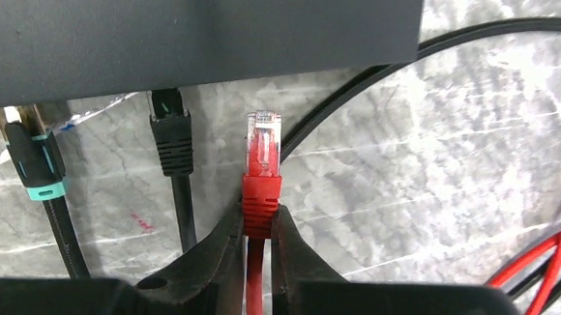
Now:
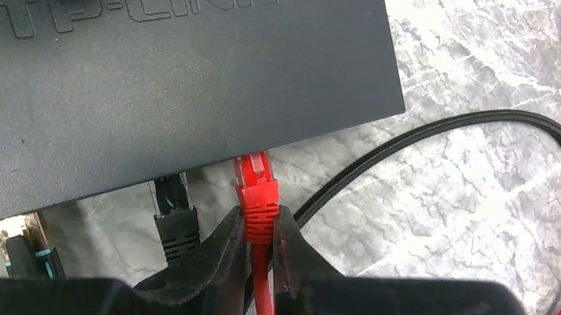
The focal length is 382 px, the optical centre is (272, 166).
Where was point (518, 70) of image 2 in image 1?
out of view
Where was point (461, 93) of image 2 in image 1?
[531, 142]
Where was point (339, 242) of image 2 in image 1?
[384, 235]
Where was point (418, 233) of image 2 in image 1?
[444, 242]
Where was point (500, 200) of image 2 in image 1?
[515, 232]
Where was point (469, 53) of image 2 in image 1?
[554, 111]
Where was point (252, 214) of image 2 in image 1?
moved
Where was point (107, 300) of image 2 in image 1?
on the gripper
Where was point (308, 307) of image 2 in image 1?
on the gripper
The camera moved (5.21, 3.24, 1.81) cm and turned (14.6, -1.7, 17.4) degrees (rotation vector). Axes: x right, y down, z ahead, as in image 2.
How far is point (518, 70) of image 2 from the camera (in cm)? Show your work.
Same point in image 1: out of view, so can't triangulate
Depth by eye ≈ 20.0 cm
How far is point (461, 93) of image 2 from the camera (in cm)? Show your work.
Same point in image 1: (531, 142)
Lens distortion: small
Corrected for the turn = (531, 142) rotated by (-14.6, 1.7, -17.4) degrees = (540, 159)
Disparity in x = 540 - 461 = 79 px
Pixels from centre = 540 - 272 = 268 px
Depth = (focal length · move right - pixels from centre · move ahead) / disparity = (382 · 5.21 - 268 · 1.81) / 79 = (1990.22 - 485.08) / 79 = 1505.14 / 79 = 19.1 cm
